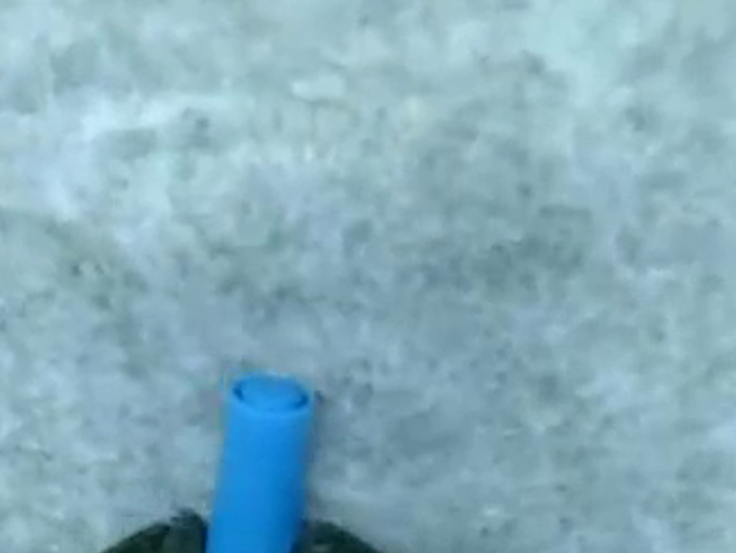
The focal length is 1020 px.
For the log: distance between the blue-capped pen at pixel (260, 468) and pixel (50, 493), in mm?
Close to 26 millimeters.
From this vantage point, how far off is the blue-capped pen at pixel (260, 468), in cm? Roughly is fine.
Around 10 centimeters.
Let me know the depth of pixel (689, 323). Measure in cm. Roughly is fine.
11 centimeters from the camera.
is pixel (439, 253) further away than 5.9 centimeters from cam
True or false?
True.
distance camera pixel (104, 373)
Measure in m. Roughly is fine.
It's about 0.11 meters away.
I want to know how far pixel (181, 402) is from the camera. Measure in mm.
About 108 millimeters.
